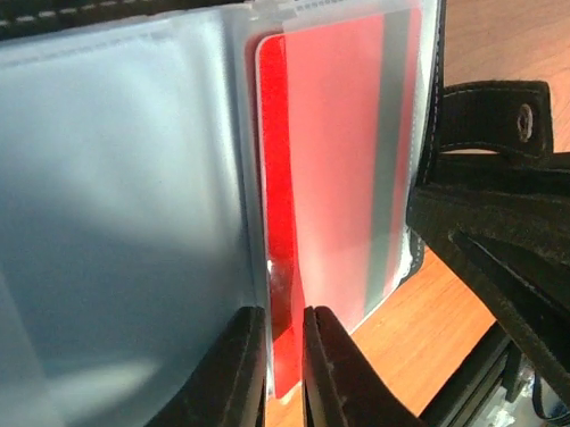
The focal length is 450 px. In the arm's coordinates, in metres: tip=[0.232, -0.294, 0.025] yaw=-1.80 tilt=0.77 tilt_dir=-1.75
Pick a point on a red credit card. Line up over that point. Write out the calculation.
Red credit card: at (331, 159)
Going straight down, the gripper lands at: (273, 327)
Gap right in the picture ≈ 0.019 m
Gap up in the picture ≈ 0.034 m
Picture right, in the arm's axes = (cos(yaw), sin(yaw)) = (cos(-1.80), sin(-1.80)) = (-0.227, -0.974)
Picture up, in the arm's axes = (-sin(yaw), cos(yaw)) = (0.974, -0.227)
Move = gap right · picture right + gap up · picture up = 0.019 · (-0.227, -0.974) + 0.034 · (0.974, -0.227) = (0.029, -0.026) m
Goal = tip + move = (0.232, -0.294) + (0.029, -0.026) = (0.261, -0.320) m
Distance to move = √(0.029² + (-0.026)²) = 0.039 m
Lined up already (within 0.02 m)? 0.039 ≥ 0.02, so no
